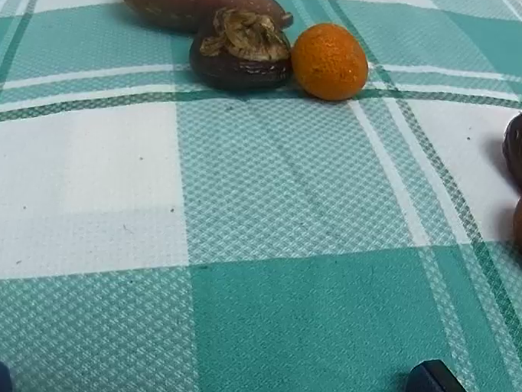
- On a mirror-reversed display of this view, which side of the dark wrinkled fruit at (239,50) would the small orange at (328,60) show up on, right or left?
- left
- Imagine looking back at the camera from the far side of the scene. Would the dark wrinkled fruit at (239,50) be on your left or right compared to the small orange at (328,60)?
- right
